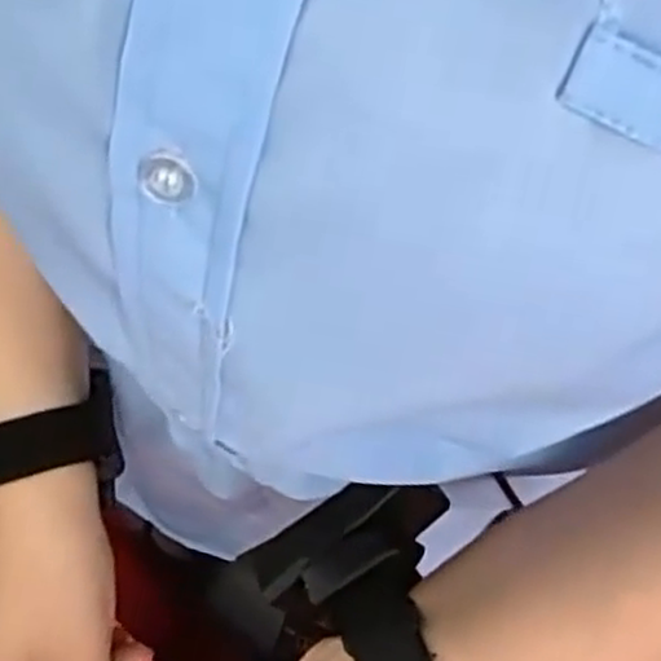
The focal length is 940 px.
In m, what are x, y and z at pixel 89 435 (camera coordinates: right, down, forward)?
(-0.095, 0.041, 0.357)

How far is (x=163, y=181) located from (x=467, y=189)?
0.197 ft

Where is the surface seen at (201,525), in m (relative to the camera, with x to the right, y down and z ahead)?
(-0.071, 0.106, 0.495)

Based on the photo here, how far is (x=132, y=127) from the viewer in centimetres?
18.5

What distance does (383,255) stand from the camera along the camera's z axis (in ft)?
0.58

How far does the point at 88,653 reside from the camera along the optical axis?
33.0 centimetres

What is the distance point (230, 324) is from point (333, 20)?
69mm

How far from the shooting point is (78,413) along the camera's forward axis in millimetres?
356

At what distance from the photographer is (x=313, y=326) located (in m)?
0.20

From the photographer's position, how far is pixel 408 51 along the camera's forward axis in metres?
0.16

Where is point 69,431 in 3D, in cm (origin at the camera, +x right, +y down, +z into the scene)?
(-10.2, 3.9, 35.4)

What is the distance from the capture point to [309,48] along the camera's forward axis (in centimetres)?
16.7

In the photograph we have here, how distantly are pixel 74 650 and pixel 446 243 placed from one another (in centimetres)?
23.3

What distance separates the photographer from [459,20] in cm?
15.7

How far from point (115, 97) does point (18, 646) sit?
22.0cm

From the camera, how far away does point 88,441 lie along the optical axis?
35.7 centimetres
